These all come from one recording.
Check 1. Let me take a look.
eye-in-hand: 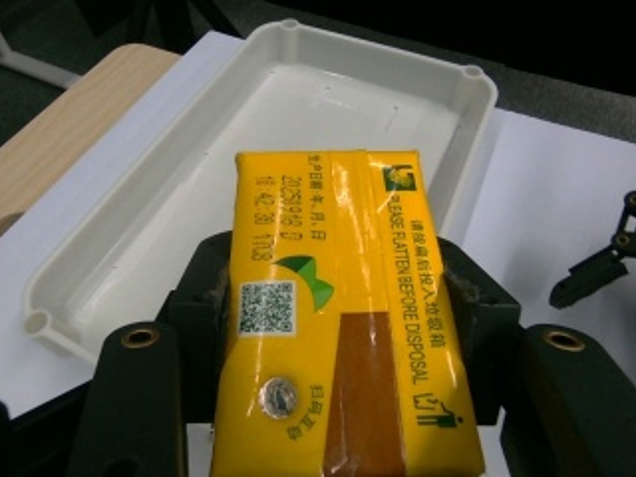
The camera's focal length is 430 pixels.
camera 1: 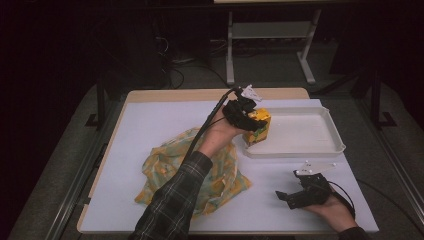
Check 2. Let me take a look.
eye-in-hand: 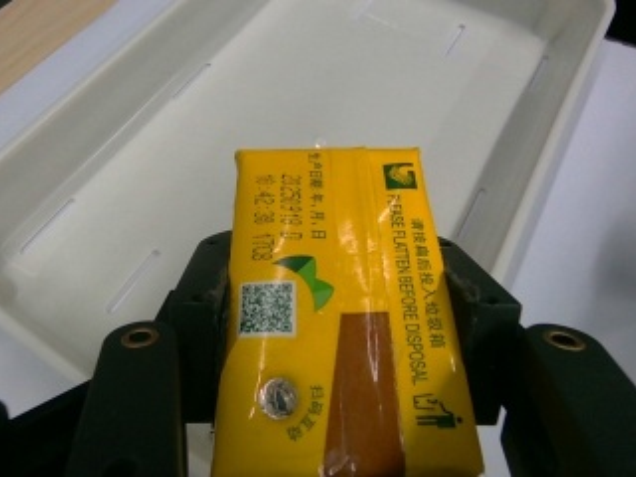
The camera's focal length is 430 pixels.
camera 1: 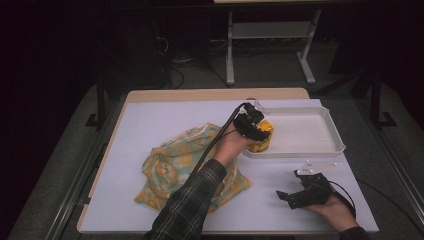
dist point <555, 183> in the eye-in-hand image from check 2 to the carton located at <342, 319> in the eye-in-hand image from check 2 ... 20 cm
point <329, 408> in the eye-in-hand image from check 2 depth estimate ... 7 cm
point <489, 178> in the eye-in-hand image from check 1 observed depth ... 34 cm
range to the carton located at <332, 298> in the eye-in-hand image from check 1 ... 8 cm
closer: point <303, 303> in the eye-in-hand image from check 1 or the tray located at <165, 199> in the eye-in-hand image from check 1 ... point <303, 303> in the eye-in-hand image from check 1
